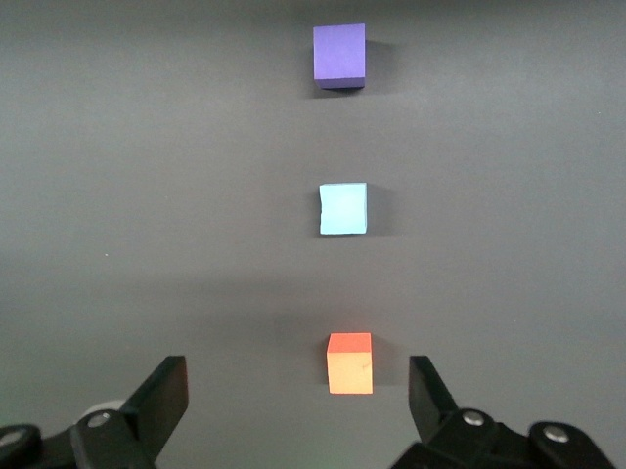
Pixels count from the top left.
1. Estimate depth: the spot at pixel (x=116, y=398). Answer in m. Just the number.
0.646
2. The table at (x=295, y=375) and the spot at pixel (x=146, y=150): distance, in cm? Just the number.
41.3
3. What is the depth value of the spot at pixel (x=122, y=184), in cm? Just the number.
57.6
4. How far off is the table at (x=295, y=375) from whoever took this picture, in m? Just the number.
0.595
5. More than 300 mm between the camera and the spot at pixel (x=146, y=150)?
yes
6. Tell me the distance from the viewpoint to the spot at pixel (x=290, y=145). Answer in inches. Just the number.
21.0
